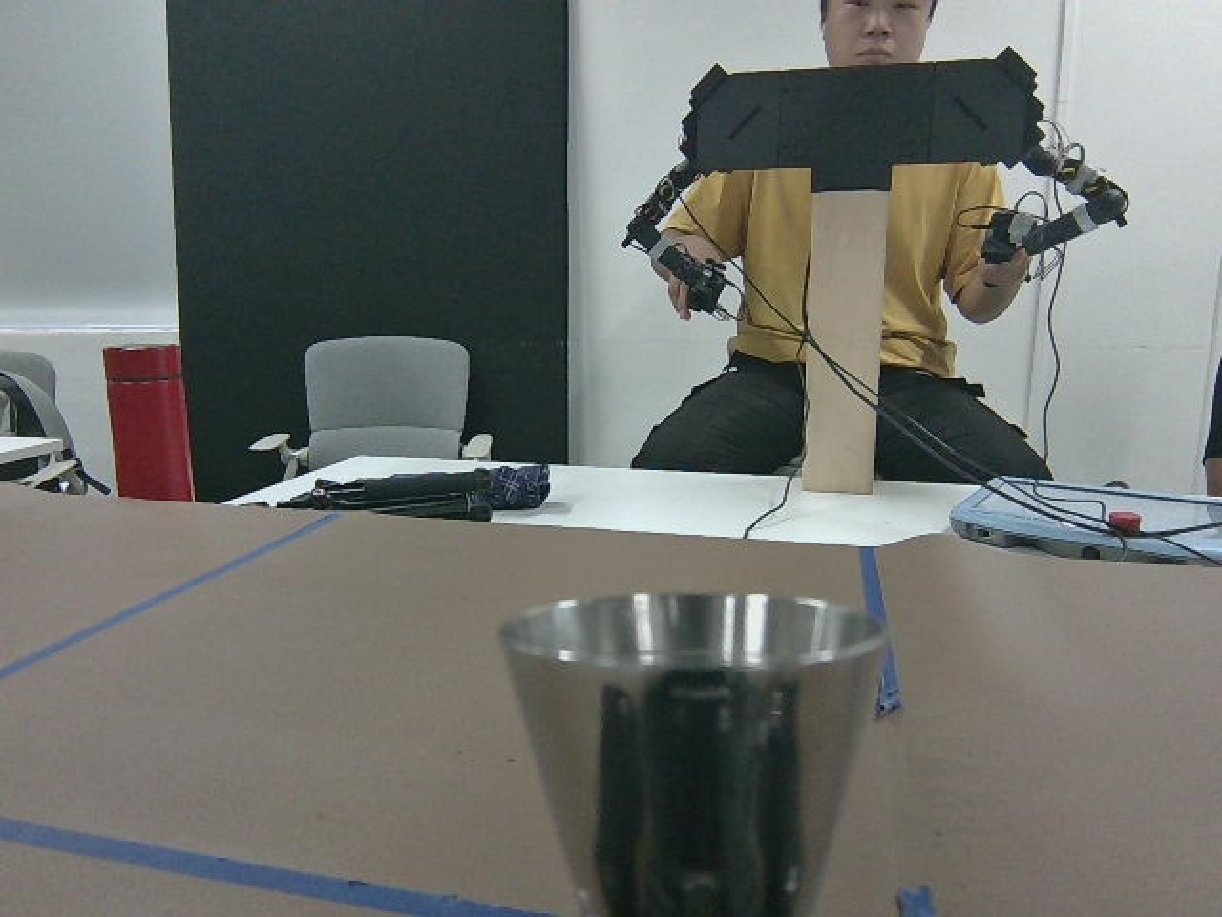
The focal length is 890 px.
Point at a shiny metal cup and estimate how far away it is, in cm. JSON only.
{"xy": [634, 740], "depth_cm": 19.6}
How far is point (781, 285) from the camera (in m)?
1.602
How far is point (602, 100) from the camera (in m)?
2.412
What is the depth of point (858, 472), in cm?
119.2
